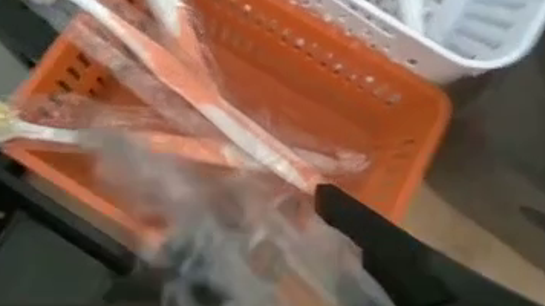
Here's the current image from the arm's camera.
Check whether the orange bin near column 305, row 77 sits less than 6 cm away from the jaw tips.
No.
